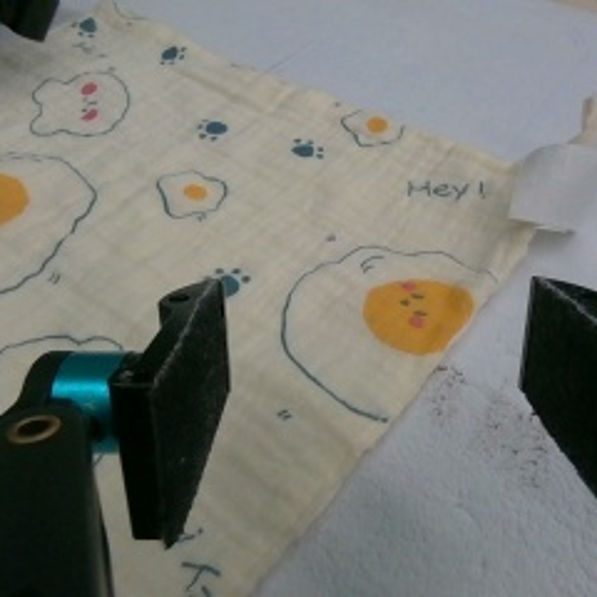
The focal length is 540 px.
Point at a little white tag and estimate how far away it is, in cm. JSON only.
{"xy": [558, 185], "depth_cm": 21.4}
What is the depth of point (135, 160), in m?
0.246
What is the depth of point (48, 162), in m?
0.245
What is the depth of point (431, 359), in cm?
17.8
